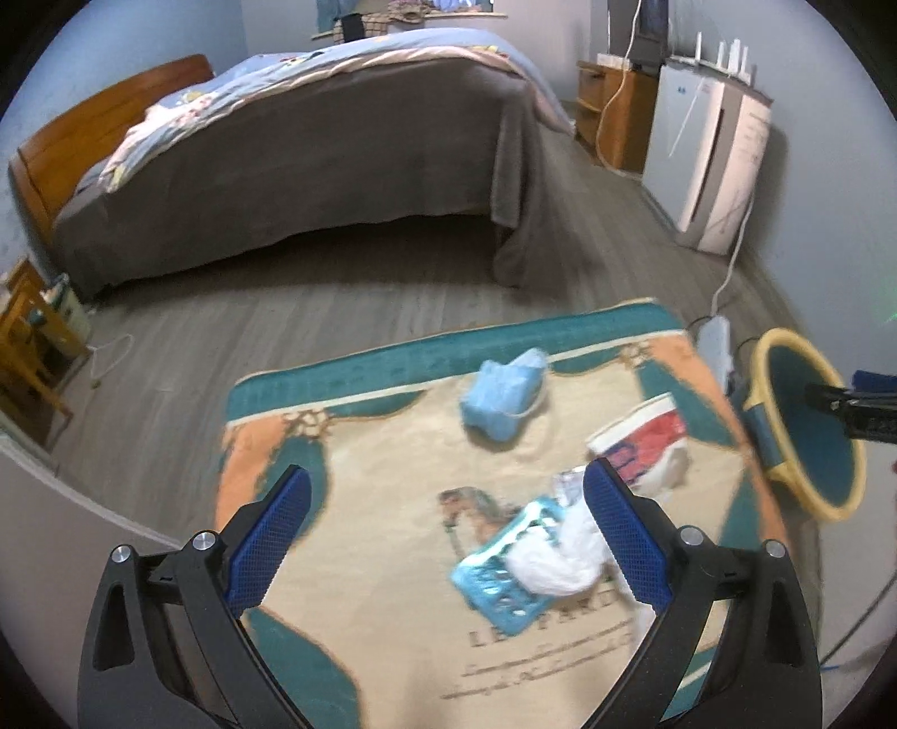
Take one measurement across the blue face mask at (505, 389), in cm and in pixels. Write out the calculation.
Real span ≈ 9.0 cm
Edges: (479, 434), (532, 347)
Span in the image = √((532 − 479)² + (434 − 347)²) = 102 px
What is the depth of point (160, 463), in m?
0.52
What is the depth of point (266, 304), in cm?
77.0
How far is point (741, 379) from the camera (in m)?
0.57
